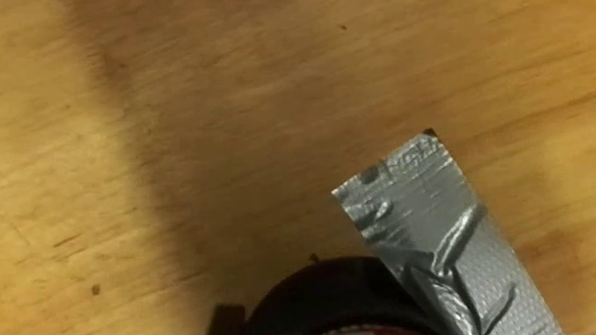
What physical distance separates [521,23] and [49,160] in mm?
197

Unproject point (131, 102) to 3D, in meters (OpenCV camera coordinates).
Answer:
(-0.067, -0.026, 0.274)

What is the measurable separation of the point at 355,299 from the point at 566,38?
0.13 meters

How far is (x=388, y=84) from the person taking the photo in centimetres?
27.0

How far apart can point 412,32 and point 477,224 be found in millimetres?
81

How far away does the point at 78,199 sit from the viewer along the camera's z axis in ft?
0.90

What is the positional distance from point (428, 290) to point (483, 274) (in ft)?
0.08

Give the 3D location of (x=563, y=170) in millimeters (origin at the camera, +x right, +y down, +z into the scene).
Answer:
(106, 2, 268)

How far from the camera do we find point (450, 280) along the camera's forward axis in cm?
26.8

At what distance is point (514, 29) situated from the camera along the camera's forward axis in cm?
26.8

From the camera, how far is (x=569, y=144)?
268 millimetres

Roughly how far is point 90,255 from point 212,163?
0.210ft

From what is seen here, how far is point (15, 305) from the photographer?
0.907 feet

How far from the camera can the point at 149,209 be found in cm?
27.4

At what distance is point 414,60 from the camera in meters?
0.27

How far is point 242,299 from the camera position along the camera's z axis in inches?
10.73

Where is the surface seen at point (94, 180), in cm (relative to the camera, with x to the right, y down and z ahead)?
(-8.4, 0.6, 27.5)
